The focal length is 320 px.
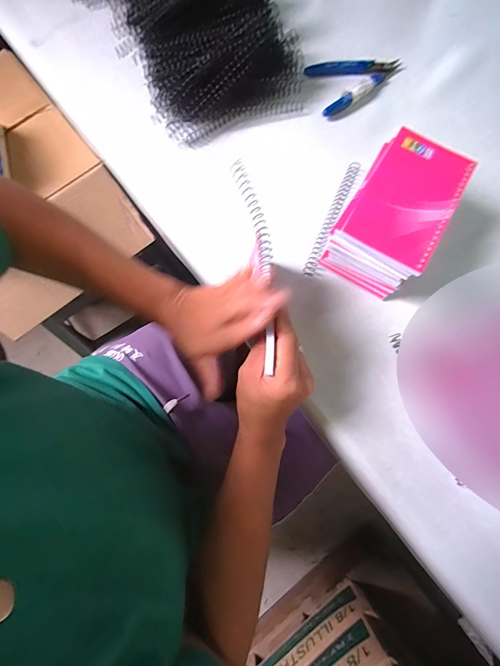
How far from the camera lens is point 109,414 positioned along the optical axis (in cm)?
29.7

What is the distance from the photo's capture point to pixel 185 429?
17.22 inches

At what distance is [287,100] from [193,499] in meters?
0.478

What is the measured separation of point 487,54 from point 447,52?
0.049 m

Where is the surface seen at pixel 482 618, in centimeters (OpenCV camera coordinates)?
(22.1, 27.2, 30.6)

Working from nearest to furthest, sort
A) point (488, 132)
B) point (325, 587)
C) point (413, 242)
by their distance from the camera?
point (413, 242) → point (488, 132) → point (325, 587)

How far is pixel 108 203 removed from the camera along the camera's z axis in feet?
1.772

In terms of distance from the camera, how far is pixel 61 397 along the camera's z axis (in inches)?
10.54

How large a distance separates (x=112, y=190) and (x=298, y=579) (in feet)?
3.831

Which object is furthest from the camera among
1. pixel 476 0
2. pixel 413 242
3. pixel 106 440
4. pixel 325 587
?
pixel 325 587

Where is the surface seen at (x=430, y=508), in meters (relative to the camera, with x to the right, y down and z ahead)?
(0.174, 0.168, 0.309)

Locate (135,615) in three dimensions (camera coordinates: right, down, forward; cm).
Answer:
(-7.2, 17.9, 20.3)

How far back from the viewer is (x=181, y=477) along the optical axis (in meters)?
0.352

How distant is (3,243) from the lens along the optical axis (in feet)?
0.837

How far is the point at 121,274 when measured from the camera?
31.3cm

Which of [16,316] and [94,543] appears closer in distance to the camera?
[94,543]

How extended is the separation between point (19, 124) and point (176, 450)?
58.4cm

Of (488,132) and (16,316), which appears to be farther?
(16,316)

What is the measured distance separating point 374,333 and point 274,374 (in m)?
0.144

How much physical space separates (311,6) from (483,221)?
1.190 ft

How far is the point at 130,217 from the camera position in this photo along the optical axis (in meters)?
0.557

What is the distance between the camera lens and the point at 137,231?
0.566m
